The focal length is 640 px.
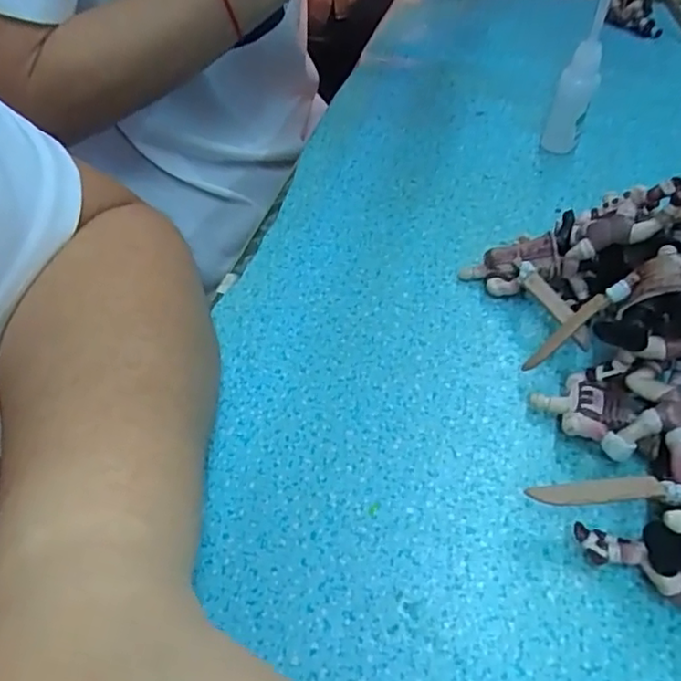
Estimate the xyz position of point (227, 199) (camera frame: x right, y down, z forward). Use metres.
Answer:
(-0.090, -0.112, 0.499)

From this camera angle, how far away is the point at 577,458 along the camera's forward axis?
26.4cm

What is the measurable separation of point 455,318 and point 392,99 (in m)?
0.238

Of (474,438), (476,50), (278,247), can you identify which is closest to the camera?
(474,438)

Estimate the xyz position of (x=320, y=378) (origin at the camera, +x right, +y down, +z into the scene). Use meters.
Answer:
(-0.009, 0.017, 0.291)

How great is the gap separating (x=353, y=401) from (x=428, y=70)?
0.329 metres

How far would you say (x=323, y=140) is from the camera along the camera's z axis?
43.8 cm

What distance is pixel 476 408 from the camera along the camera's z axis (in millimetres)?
280

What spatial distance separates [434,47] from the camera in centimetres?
51.6

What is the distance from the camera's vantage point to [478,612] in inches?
8.76

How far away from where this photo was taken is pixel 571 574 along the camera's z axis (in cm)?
23.1

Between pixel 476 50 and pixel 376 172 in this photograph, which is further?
pixel 476 50

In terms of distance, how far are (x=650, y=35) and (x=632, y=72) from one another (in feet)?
0.305

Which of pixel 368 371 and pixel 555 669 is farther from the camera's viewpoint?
pixel 368 371

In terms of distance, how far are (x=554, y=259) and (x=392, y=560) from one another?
164mm

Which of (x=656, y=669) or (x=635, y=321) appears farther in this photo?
(x=635, y=321)

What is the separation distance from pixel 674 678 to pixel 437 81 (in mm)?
413

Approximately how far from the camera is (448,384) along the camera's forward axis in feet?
0.949

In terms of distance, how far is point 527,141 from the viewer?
16.82 inches

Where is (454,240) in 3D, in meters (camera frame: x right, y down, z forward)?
(0.063, -0.056, 0.358)

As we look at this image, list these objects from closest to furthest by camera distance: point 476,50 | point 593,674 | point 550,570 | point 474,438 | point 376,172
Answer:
point 593,674 → point 550,570 → point 474,438 → point 376,172 → point 476,50

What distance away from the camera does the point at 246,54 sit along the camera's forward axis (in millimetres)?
472

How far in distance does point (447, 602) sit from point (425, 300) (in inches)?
5.96
